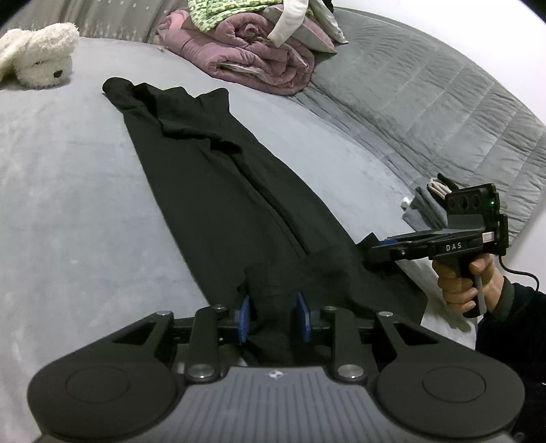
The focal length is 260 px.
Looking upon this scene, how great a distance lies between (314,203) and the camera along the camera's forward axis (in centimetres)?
31.2

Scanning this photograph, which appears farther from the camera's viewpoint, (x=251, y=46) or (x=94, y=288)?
(x=251, y=46)

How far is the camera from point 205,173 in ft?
0.82

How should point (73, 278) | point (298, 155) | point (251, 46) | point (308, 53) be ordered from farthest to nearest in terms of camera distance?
point (308, 53) > point (251, 46) > point (298, 155) > point (73, 278)

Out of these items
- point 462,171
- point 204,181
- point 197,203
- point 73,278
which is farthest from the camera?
point 462,171

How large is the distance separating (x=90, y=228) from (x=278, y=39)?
95.6cm

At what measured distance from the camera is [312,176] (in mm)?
420

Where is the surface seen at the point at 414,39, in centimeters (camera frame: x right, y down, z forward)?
(63.5, -89.4, 75.8)

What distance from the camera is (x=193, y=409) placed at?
0.143 feet

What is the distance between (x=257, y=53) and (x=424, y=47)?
2.426 feet

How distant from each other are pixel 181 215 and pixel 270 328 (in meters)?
0.11

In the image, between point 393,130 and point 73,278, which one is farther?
point 393,130

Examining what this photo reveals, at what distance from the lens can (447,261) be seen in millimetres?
275

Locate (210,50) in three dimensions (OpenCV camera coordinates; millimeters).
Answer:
(-237, -685, 737)

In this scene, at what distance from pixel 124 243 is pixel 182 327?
0.299 feet

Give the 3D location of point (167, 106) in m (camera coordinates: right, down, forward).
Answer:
(-0.149, -0.179, 0.298)

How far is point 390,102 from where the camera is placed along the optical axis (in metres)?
0.84

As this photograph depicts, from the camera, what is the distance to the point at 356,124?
0.93 meters

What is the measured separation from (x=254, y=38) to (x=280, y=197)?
2.908ft

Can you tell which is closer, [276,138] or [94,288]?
[94,288]

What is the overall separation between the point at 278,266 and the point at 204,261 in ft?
0.18

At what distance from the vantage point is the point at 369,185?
570mm

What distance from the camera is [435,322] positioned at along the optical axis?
276 millimetres
